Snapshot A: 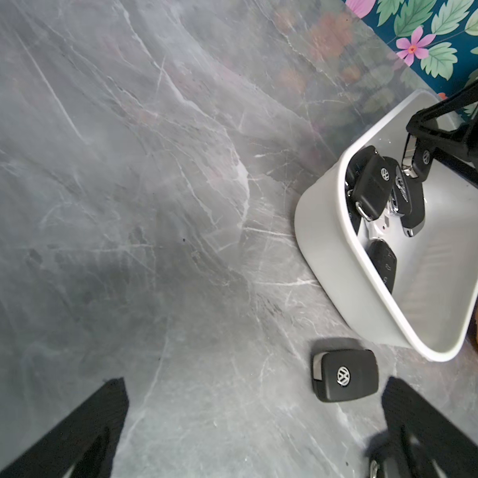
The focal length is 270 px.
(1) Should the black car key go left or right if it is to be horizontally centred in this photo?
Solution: left
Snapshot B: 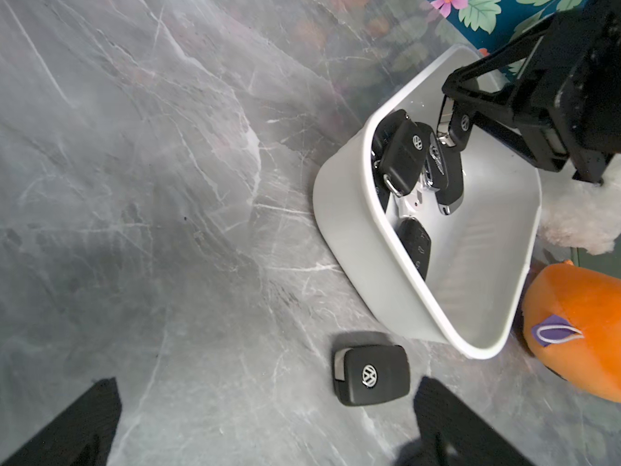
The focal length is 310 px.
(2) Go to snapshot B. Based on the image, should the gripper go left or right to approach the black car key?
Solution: right
